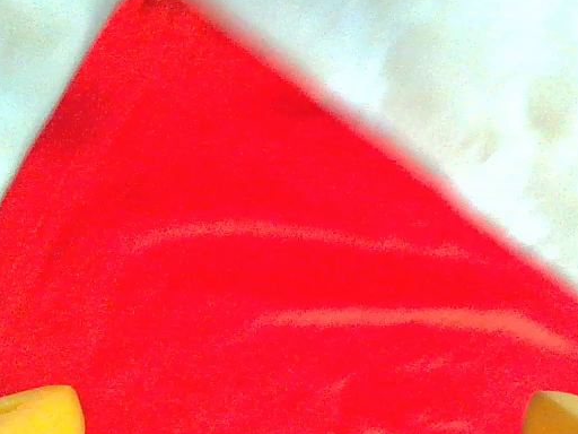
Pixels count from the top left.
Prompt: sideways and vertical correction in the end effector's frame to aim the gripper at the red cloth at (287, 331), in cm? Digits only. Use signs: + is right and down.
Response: [-0.6, 4.2]

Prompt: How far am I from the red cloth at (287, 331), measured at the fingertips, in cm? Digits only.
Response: 9.6

